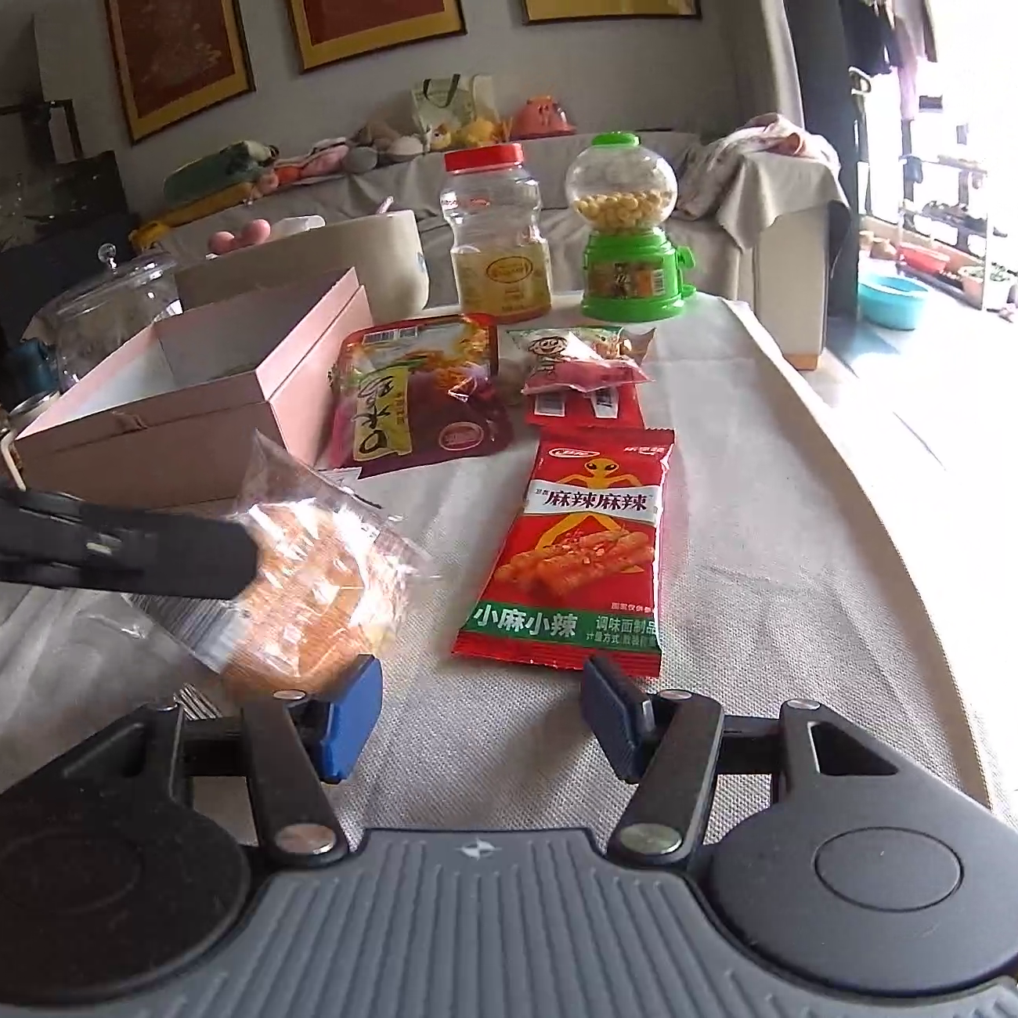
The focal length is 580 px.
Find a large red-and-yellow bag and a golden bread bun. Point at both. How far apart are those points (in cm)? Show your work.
Large red-and-yellow bag: at (416, 392), depth ≈ 30.9 cm
Golden bread bun: at (323, 596), depth ≈ 15.6 cm
Gap in the image plane ≈ 9.2 cm
Depth gap = 30.9 − 15.6 = 15.3 cm
Straight-line distance = √(gap in the image plane² + depth gap²) = √(9.2² + 15.3²) = 17.9 cm
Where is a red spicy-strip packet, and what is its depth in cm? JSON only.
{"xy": [581, 549], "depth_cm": 20.3}
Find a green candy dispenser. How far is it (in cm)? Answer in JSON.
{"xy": [628, 236], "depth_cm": 39.9}
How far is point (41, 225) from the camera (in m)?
1.682
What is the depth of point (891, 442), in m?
1.181
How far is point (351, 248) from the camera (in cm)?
43.8
